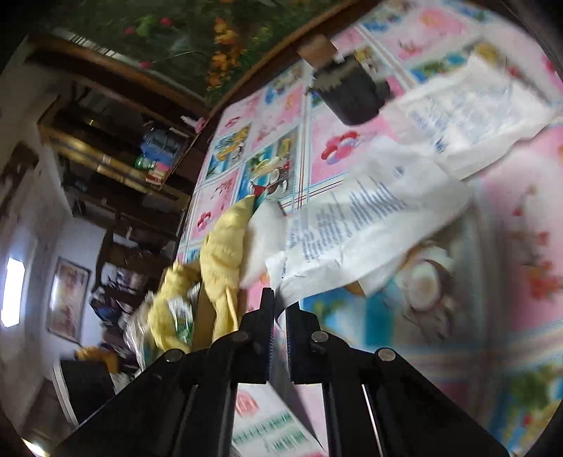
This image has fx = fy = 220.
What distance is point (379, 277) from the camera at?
131 millimetres

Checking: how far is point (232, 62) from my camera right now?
938 millimetres

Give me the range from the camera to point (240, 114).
503 millimetres

